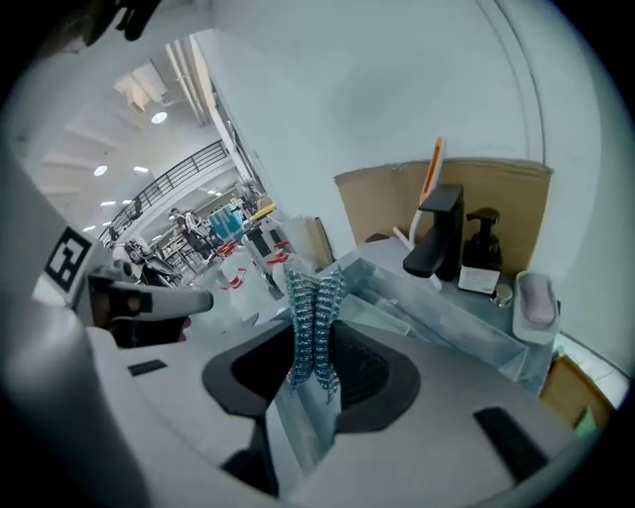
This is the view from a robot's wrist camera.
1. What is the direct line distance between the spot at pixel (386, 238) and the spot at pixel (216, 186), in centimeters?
Around 647.3 cm
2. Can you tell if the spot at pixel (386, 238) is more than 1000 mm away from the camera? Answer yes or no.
No
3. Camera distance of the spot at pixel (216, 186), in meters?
Around 4.899 m
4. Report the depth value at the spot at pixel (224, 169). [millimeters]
Around 4895 mm
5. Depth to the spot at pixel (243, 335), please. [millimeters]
Around 70 mm
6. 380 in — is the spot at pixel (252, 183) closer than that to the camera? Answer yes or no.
Yes
